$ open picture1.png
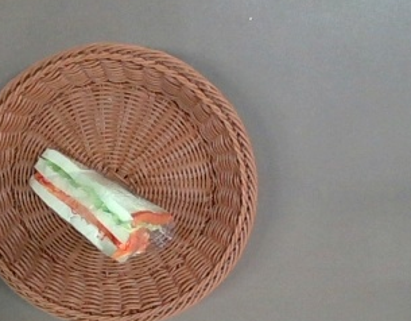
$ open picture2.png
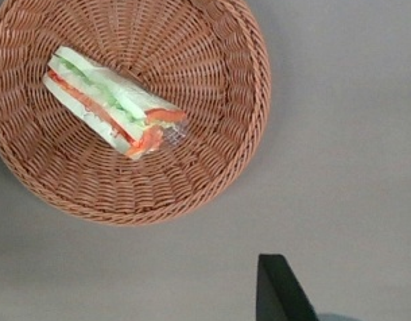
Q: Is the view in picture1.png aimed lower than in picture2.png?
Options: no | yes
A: no
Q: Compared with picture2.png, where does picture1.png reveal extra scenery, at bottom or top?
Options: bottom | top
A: top
